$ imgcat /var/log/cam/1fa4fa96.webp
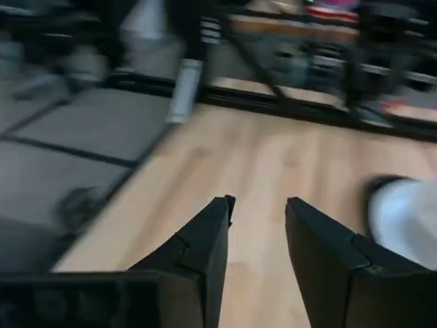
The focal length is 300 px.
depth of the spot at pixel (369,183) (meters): 0.485
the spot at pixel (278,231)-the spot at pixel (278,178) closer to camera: spot at pixel (278,231)
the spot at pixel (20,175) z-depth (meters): 1.636
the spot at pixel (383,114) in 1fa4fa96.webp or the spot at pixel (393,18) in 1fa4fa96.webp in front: spot at pixel (393,18) in 1fa4fa96.webp
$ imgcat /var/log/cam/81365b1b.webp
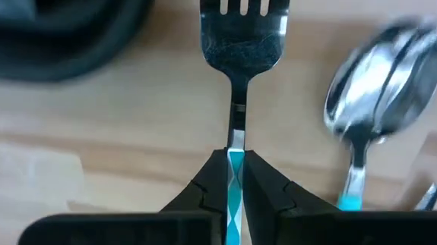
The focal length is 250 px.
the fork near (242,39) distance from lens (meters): 0.089
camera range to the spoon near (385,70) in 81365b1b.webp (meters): 0.093
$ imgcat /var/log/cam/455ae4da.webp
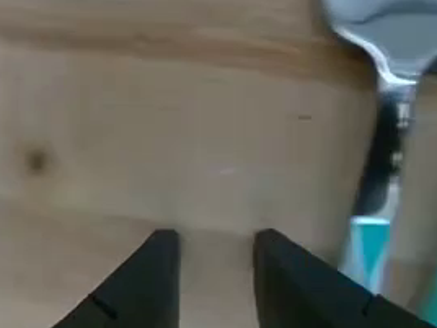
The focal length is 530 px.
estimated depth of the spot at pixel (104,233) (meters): 0.108
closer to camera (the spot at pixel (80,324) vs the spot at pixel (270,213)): spot at pixel (80,324)
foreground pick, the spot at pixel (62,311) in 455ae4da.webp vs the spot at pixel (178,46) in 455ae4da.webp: spot at pixel (178,46) in 455ae4da.webp
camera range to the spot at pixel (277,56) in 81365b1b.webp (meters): 0.090
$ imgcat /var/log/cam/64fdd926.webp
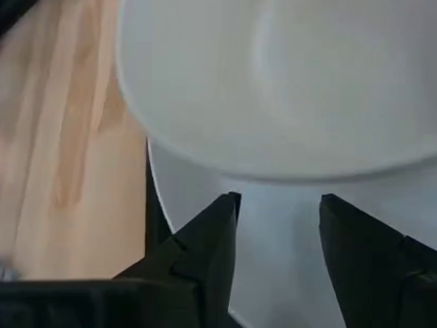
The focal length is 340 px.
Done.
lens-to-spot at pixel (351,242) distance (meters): 0.080
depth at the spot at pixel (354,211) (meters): 0.088
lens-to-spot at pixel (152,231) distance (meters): 0.157
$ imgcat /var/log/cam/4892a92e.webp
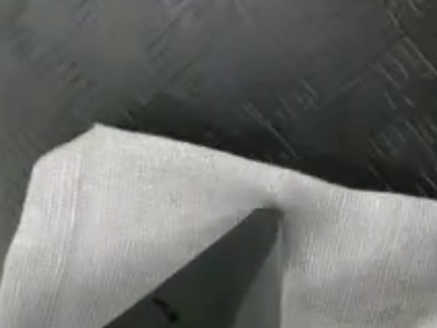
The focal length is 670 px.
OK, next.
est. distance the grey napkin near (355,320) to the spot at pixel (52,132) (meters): 0.058
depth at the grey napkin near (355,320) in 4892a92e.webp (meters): 0.109
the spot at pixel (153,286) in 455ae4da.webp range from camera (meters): 0.077
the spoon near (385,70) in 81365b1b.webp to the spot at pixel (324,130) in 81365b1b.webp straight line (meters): 0.038
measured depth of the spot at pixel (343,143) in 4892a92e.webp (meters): 0.102
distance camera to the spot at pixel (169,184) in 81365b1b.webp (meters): 0.154
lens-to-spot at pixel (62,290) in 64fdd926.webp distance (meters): 0.036
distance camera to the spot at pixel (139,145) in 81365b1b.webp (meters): 0.144
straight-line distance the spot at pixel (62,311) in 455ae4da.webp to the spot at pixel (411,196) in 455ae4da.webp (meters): 0.077
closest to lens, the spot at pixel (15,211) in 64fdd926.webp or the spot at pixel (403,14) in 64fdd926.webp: spot at pixel (403,14) in 64fdd926.webp
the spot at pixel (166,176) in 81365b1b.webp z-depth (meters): 0.151
